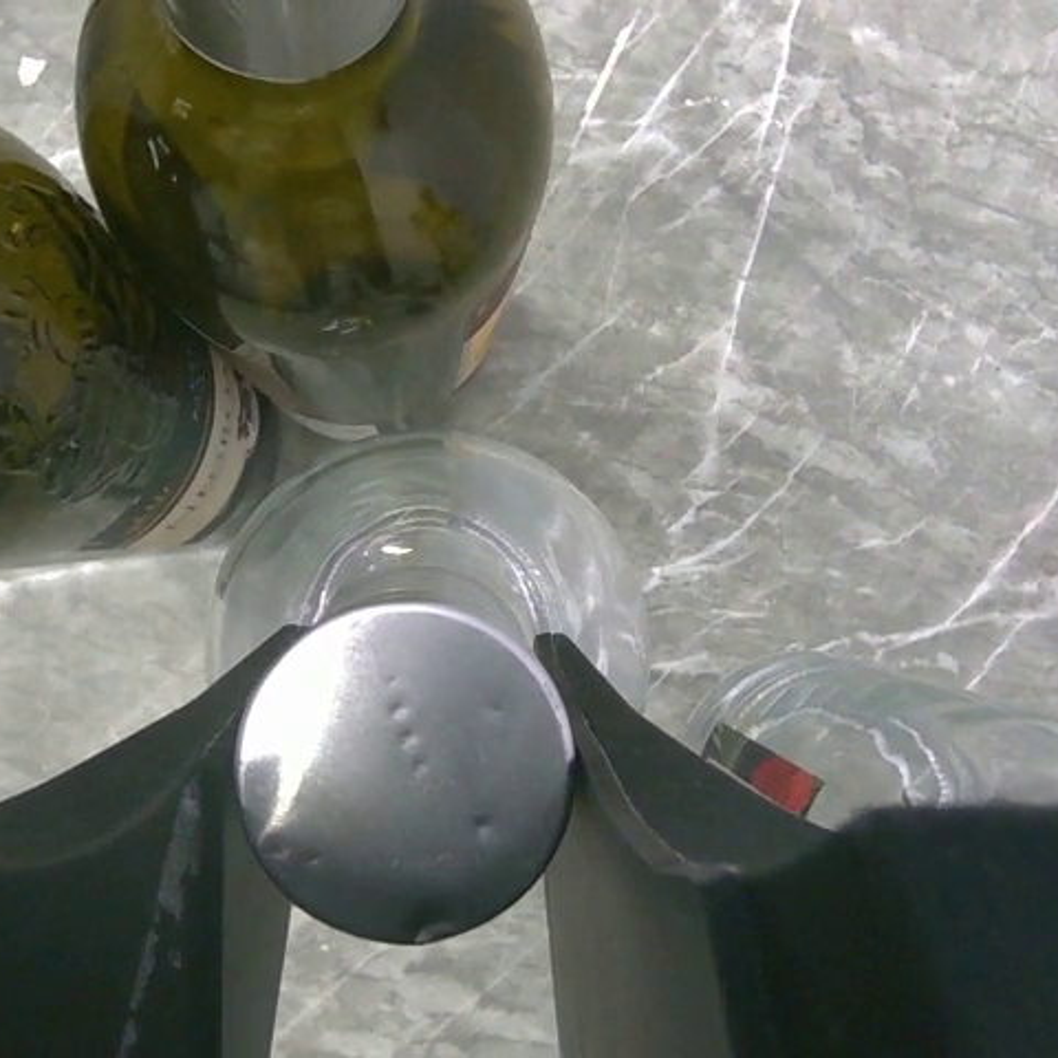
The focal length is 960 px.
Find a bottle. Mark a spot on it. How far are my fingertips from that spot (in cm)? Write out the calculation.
Where the fingertips would meet: pixel (421, 645), depth ~ 14.9 cm
Bottle: pixel (314, 137), depth ~ 11.9 cm
Forward = object depth - fingertip depth = 11.9 - 14.9 = -3.0 cm
Right of the fingertips ~ -1.2 cm
Down from the fingertips ~ -6.7 cm
Straight-line distance = sqrt(forward**2 + right**2 + down**2) = sqrt((-3.0)**2 + (-1.2)**2 + (-6.7)**2) = 7.4 cm
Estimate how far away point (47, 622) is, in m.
0.325
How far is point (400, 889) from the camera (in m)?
0.093
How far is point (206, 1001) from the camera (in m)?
0.083
